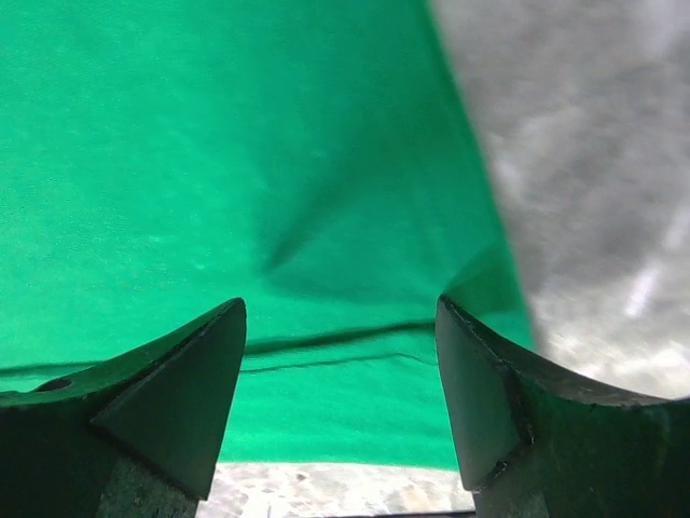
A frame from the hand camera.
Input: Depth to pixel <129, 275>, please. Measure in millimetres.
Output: 178 mm.
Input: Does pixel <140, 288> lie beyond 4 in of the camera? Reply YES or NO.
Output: YES.
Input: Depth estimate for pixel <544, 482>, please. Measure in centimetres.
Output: 6.5 cm.
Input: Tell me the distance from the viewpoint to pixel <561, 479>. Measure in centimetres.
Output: 6.1 cm.
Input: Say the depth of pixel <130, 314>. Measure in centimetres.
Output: 19.9 cm.
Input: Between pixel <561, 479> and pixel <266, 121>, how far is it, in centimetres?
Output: 10.4 cm.
